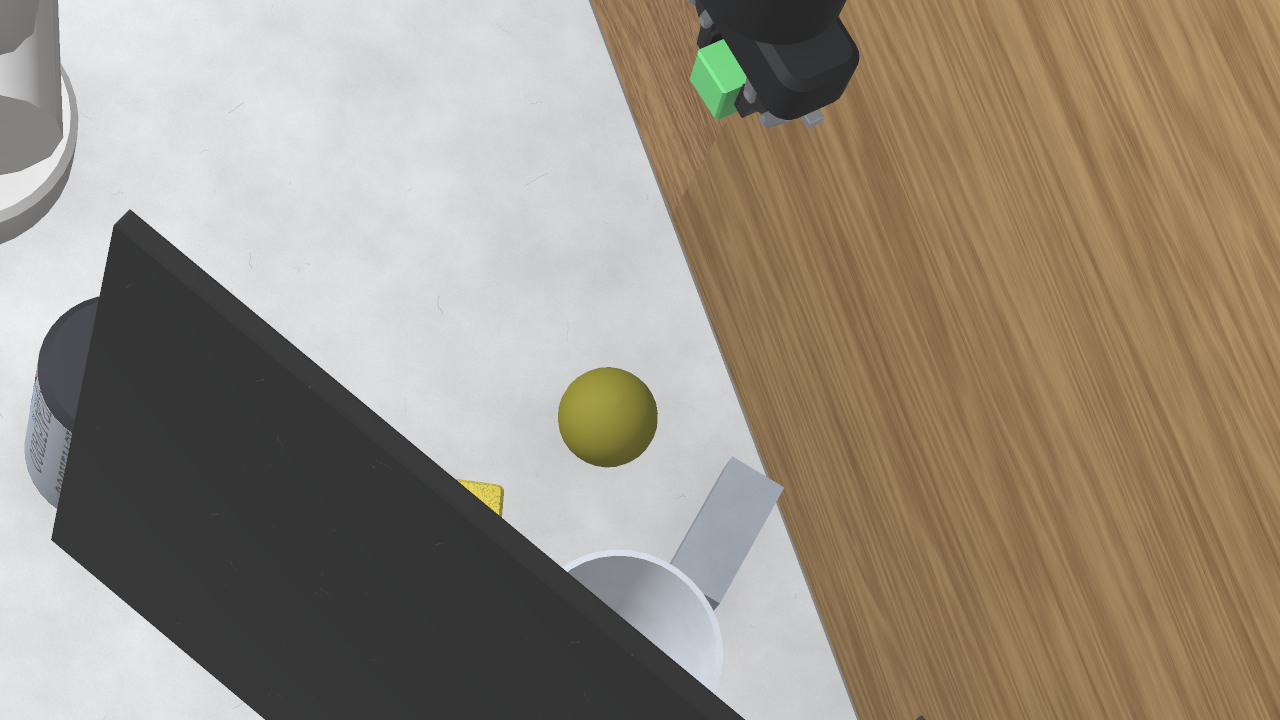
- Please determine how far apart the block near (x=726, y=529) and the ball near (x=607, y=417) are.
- 0.08 metres.
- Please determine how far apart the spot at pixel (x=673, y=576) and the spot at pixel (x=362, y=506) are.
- 0.38 metres.
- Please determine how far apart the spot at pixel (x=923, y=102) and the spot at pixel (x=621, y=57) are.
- 0.59 metres.
